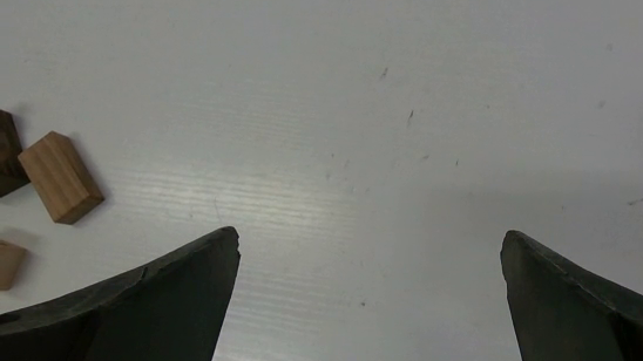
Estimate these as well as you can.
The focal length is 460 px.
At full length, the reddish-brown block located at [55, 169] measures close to 6 cm.
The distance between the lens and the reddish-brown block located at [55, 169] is 31 cm.
